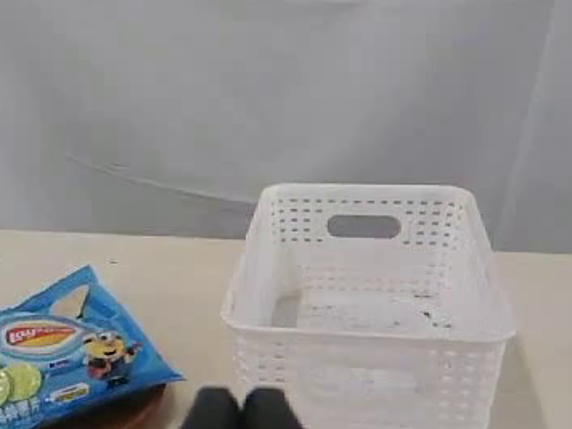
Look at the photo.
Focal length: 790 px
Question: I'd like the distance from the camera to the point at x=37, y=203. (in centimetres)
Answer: 114.8

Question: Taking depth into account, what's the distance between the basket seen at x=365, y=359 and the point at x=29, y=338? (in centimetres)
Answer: 20.0

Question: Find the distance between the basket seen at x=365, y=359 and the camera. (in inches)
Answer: 15.5

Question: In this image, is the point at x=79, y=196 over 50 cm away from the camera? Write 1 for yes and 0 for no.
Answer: 1

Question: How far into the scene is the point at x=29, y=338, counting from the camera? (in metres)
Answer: 0.456

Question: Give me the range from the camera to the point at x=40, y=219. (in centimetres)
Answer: 115.7

